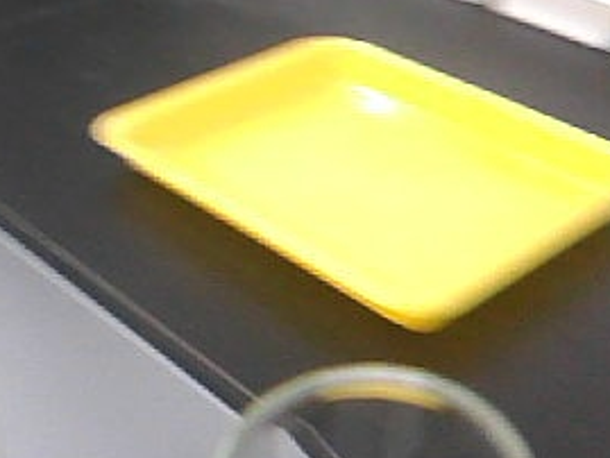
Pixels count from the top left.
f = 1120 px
The depth of the yellow tray near (x=375, y=171) is 0.84 m.
Comparing the surface at (x=493, y=234) and the surface at (x=531, y=1), the more distant object is the surface at (x=531, y=1).
The yellow tray near (x=375, y=171) lies at a distance from the surface at (x=277, y=141) of about 0.09 m.
From the lens, the surface at (x=277, y=141) is about 0.88 m away.
The surface at (x=377, y=82) appears at a camera distance of 0.94 m.
